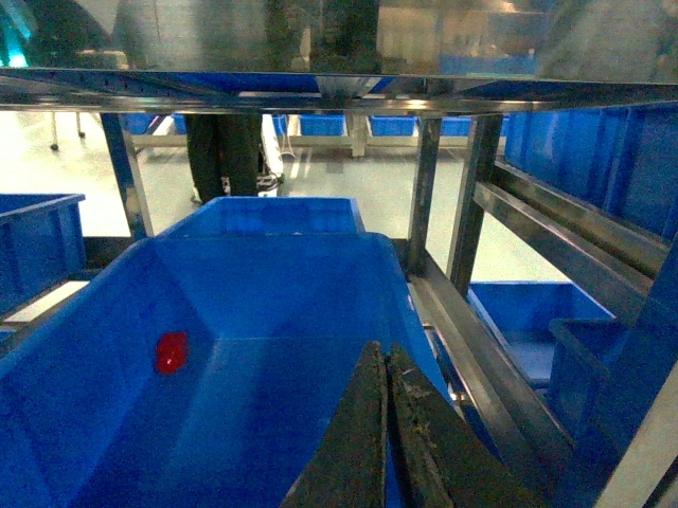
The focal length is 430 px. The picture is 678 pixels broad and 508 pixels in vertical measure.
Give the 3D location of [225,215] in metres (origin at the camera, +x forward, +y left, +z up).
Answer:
(1.015, 0.283, 0.118)

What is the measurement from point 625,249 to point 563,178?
26.1 centimetres

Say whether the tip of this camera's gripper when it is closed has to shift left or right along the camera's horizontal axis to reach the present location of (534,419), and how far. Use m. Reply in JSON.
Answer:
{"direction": "right", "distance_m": 0.208}

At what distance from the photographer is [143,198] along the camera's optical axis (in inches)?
39.77

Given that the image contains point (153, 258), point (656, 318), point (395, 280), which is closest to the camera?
point (656, 318)

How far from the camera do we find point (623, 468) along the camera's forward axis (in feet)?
0.883

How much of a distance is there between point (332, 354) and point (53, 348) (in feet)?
1.103

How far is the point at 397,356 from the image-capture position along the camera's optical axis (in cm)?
9.2

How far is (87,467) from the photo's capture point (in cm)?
40.1

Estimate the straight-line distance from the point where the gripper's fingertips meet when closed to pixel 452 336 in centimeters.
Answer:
67.6

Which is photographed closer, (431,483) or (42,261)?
(431,483)

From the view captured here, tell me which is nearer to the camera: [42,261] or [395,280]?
[395,280]

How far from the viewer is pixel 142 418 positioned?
19.45 inches

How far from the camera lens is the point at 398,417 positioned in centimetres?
8.1

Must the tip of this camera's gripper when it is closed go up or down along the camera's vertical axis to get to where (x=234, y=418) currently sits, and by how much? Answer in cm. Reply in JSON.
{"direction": "down", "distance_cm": 15.8}

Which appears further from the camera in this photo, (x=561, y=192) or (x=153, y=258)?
(x=561, y=192)

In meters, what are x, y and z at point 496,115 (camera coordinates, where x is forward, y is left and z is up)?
(0.866, -0.310, 0.304)

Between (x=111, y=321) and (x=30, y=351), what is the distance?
0.121 m

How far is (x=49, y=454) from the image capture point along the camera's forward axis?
1.150 feet

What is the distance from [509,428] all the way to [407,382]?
507 mm

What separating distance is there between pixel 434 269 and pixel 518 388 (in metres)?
0.429

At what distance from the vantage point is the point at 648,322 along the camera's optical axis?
242 millimetres

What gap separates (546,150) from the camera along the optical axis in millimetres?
786

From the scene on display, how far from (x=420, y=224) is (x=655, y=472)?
78.1 cm

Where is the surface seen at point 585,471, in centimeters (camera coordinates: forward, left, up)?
(30.1, -17.1, -14.7)

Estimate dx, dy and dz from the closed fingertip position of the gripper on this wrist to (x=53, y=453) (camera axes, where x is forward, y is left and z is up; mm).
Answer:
(254, 250, -134)

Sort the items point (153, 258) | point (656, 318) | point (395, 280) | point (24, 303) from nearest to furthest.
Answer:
point (656, 318) < point (395, 280) < point (153, 258) < point (24, 303)
